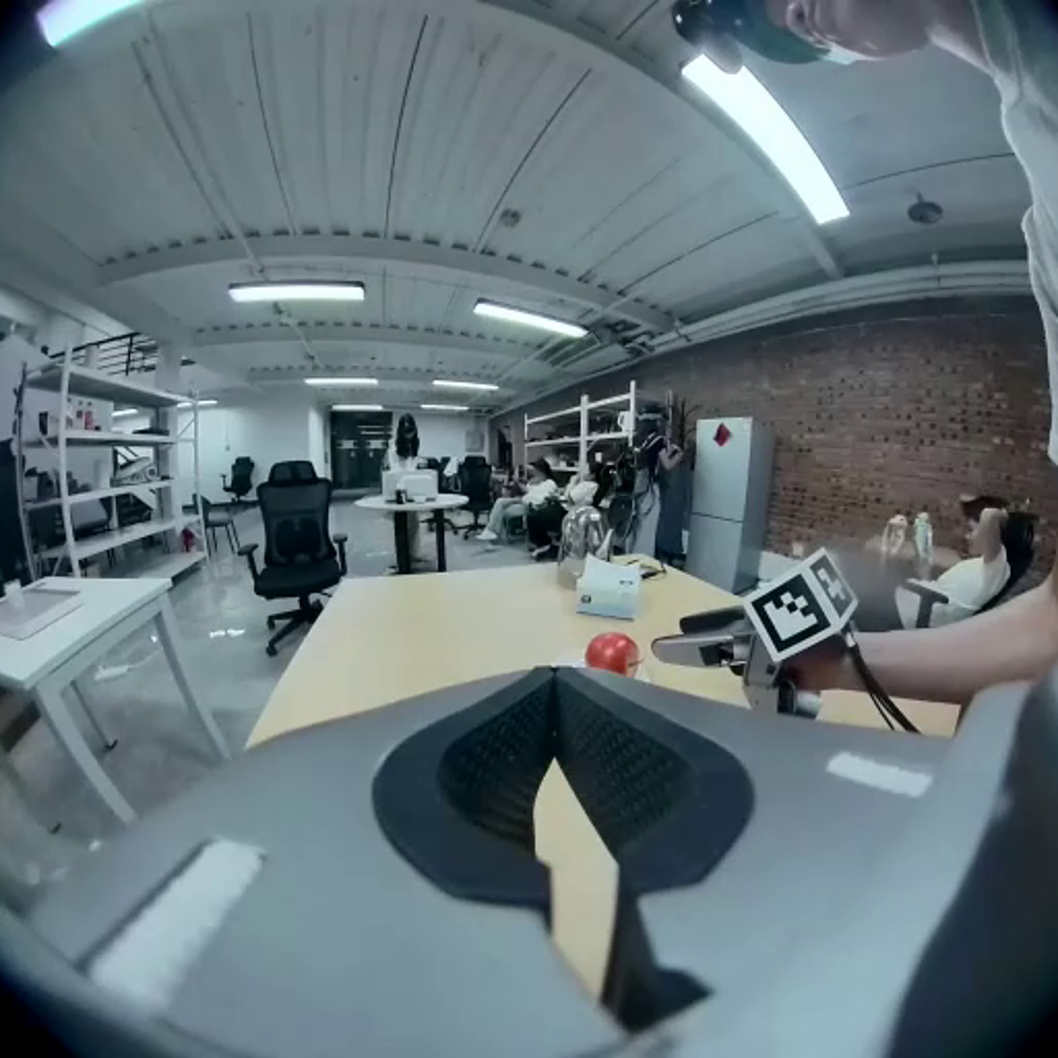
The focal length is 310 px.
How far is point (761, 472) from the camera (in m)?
2.279
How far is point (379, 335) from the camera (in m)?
3.333
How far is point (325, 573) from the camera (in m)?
1.621
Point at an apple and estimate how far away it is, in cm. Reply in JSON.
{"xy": [608, 651], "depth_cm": 40.2}
